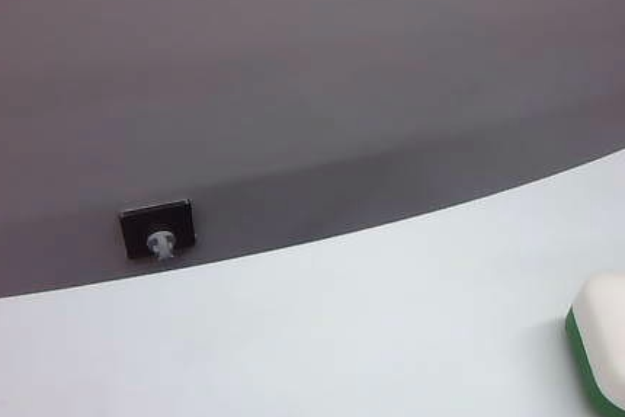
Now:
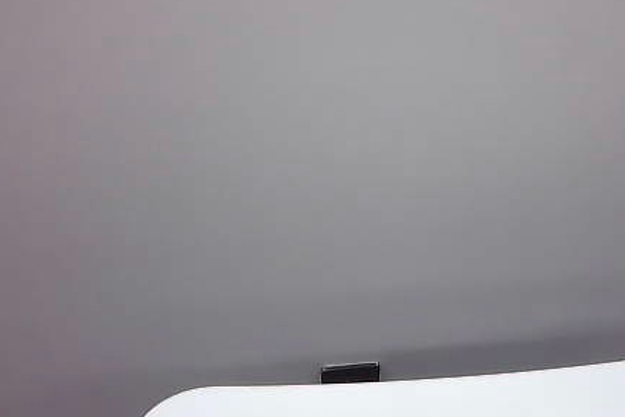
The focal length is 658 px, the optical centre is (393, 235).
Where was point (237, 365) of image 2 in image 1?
[7, 225]
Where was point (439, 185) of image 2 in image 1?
out of view
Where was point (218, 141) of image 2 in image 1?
out of view
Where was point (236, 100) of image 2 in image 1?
out of view
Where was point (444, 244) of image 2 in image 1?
[248, 62]
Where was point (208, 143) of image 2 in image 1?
out of view
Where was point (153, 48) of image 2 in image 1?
out of view
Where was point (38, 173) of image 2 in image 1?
out of view
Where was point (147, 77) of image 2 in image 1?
out of view
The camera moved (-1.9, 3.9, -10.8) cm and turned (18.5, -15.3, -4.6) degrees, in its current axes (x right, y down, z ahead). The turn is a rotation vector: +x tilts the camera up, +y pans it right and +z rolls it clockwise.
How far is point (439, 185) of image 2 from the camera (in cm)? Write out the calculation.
In image 1: out of view, so can't triangulate
Estimated depth ≈ 85.1 cm
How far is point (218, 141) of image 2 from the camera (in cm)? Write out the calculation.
In image 1: out of view, so can't triangulate
Estimated depth ≈ 77.3 cm
